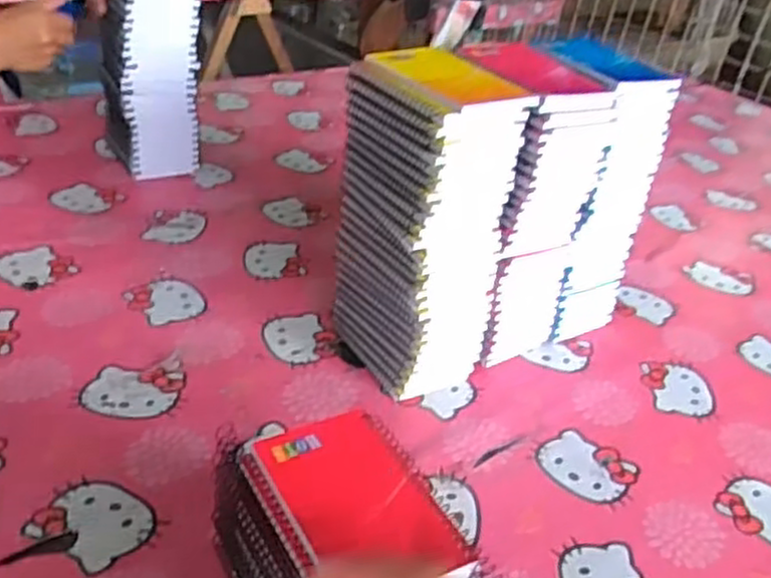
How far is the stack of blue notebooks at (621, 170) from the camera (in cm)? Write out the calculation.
Edge pixels: (586, 36), (598, 328)
True size ≈ 30.0 cm
Size in the image = √((598 - 586)² + (328 - 36)²) = 292 px
Focal length ≈ 760 px
Distance = focal length × true size / size in the image = 760 × 30.0 / 292 = 78.1 cm
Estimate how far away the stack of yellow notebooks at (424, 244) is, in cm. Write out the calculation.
Edge pixels: (463, 58), (388, 395)
True size ≈ 31.8 cm
Size in the image = √((463 - 388)² + (395 - 58)²) = 345 px
Distance = focal length × true size / size in the image = 760 × 31.8 / 345 = 70.1 cm
